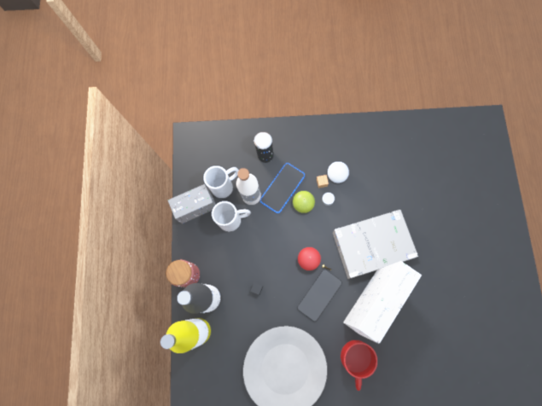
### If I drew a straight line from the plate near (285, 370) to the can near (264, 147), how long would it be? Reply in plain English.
~65.2 cm

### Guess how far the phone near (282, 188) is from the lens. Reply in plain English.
The depth is 129.2 cm.

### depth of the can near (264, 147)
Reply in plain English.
Around 119.4 cm.

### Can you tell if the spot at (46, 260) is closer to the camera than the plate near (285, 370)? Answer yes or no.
no

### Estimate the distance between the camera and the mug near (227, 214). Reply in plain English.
It's 128.5 cm away.

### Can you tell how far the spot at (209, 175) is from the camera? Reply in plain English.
Its depth is about 124.1 cm.

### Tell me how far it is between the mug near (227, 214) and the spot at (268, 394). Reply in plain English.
Roughly 53.9 cm in a straight line.

